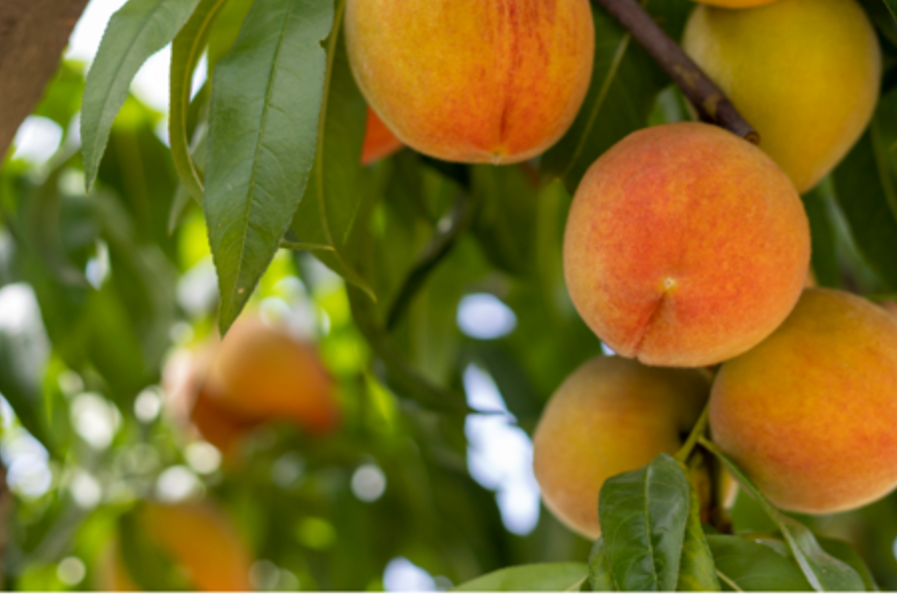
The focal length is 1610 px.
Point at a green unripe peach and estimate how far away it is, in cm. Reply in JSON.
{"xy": [795, 75], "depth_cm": 45.5}
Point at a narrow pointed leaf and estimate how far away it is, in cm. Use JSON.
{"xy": [265, 131], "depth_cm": 39.6}
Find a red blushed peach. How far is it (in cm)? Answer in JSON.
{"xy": [471, 35], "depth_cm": 41.7}
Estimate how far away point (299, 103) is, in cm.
39.8
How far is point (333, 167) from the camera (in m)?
0.47
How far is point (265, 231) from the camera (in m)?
0.38
